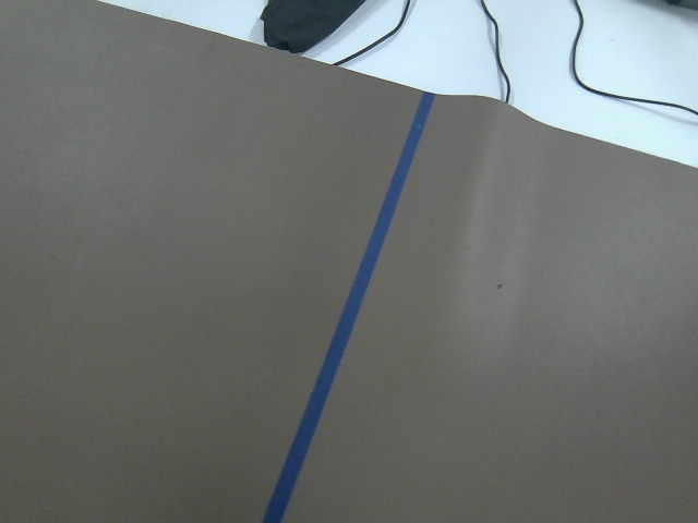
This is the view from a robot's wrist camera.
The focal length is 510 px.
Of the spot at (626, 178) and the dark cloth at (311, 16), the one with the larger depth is the dark cloth at (311, 16).
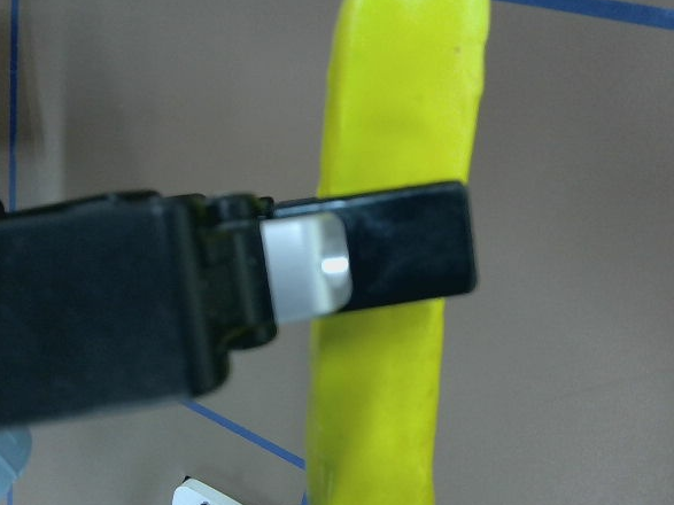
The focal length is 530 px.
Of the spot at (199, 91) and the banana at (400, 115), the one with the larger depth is the spot at (199, 91).
